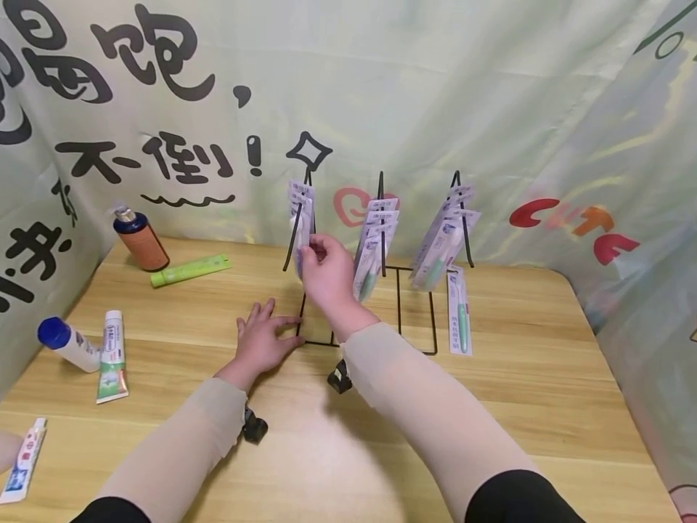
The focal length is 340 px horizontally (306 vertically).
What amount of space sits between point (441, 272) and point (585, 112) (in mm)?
305

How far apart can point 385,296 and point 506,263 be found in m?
0.29

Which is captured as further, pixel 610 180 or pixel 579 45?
pixel 610 180

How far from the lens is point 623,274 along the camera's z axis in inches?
24.81

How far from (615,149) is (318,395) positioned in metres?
0.62

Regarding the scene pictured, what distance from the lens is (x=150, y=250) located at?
0.64 metres

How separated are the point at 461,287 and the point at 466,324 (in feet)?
0.31

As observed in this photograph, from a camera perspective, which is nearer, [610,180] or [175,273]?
[610,180]

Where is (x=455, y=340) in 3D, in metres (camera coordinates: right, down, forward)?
(0.197, 0.163, 0.635)

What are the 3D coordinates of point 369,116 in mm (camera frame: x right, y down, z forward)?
(30, -223, 473)

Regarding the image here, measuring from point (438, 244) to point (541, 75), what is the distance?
0.857 ft

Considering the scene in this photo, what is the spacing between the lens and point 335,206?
62.6 cm

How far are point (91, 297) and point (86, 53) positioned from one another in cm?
44.7

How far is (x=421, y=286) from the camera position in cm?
59.3

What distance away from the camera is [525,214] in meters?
0.63

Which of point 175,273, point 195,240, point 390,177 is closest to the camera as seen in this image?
point 390,177

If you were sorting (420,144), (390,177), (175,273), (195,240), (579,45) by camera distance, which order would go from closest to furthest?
(579,45)
(420,144)
(390,177)
(175,273)
(195,240)

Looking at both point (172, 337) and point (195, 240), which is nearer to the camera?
point (172, 337)

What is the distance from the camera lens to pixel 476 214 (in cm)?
44.3

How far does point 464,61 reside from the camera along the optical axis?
0.41 meters

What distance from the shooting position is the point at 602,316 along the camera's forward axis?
671mm

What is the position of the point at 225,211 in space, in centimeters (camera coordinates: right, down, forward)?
(-23.9, -10.8, 65.5)

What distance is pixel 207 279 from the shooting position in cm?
68.0
